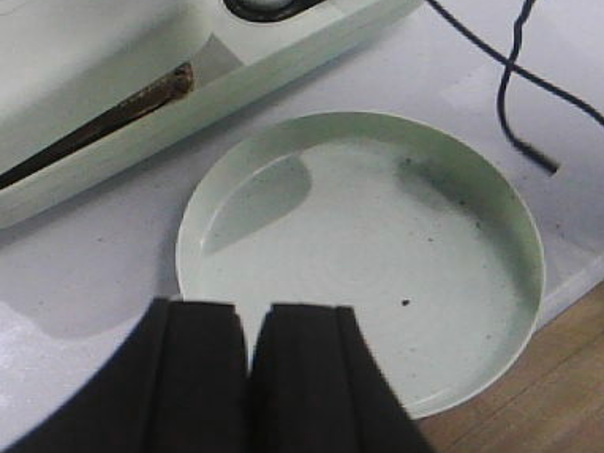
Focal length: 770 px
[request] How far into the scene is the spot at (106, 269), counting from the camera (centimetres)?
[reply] That's 41.1 centimetres.
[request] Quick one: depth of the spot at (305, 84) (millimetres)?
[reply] It's roughly 489 millimetres from the lens.
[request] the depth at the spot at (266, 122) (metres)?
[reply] About 0.470 metres from the camera.
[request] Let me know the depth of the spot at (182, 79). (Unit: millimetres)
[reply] I'd say 395 millimetres.
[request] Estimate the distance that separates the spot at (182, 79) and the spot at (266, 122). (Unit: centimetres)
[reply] That's roughly 8.6 centimetres.
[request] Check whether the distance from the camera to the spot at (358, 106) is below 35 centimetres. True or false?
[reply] false
